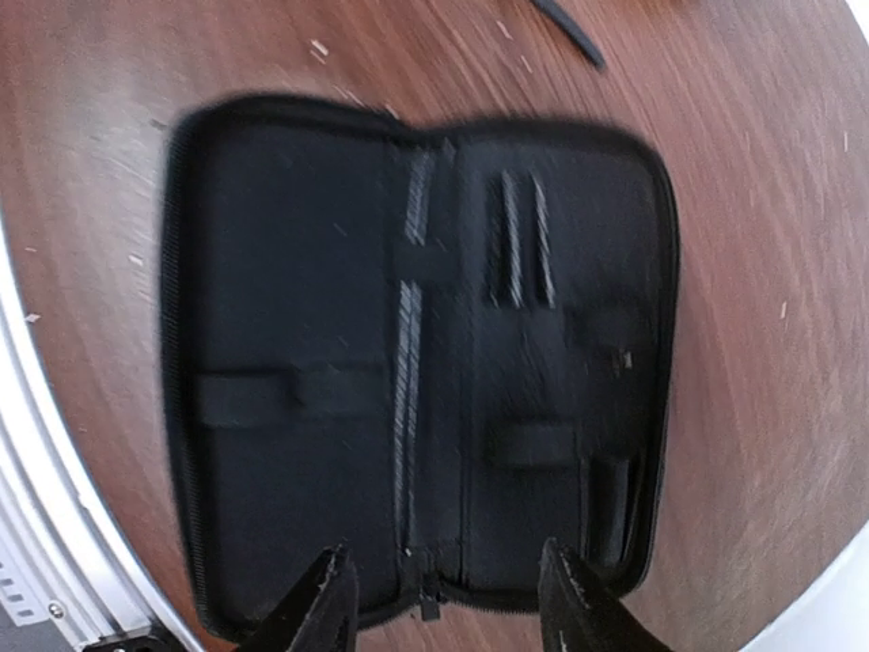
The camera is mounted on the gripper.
- What planar move lines the claw up with the black case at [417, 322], no forward motion?
- 1.1 cm to the left, 1.3 cm up.
- What is the forward (approach-axis) distance from the jaw tips to the black case?
- ~10.6 cm.
